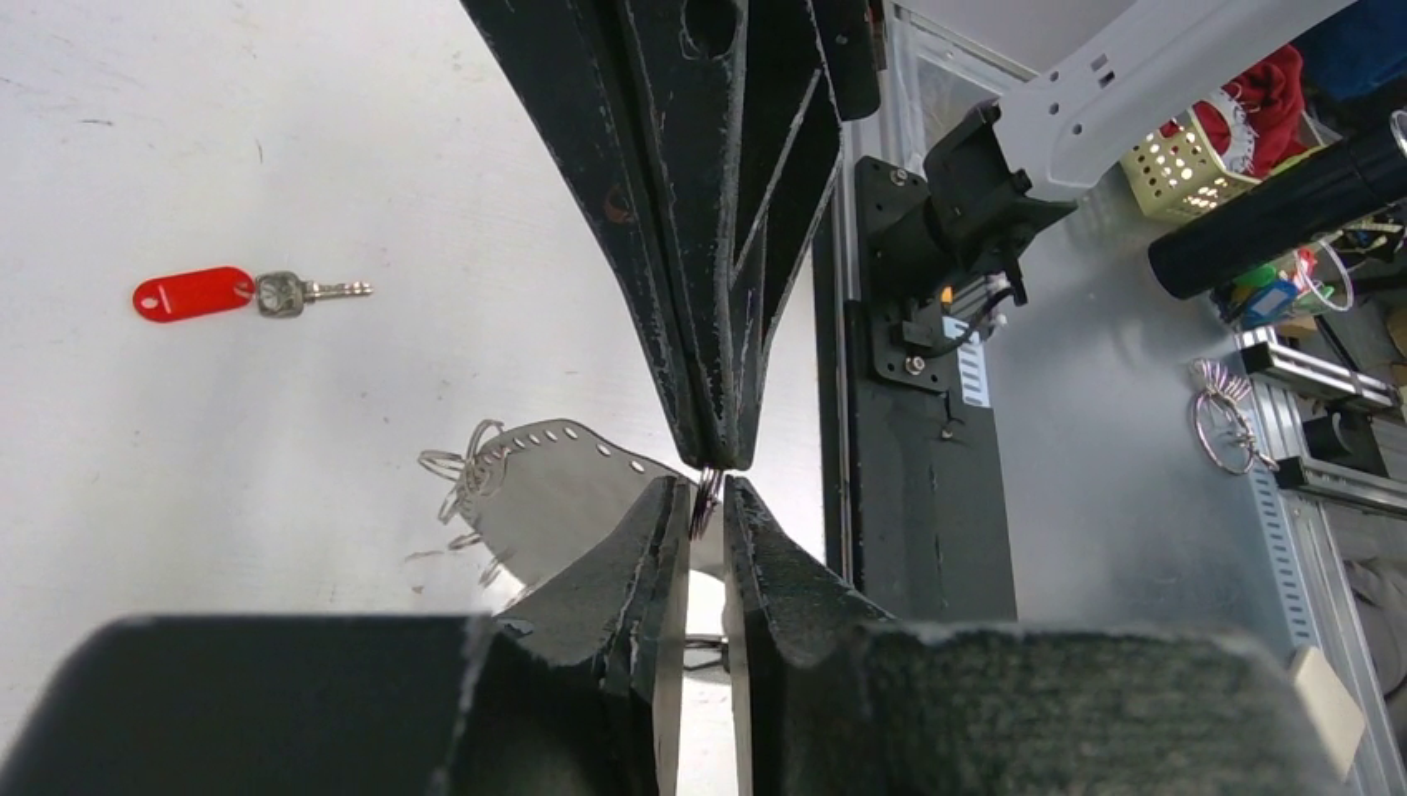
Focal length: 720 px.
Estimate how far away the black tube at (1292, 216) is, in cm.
63.8
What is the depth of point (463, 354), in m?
0.390
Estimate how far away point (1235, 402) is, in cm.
70.7
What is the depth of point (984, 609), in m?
0.483
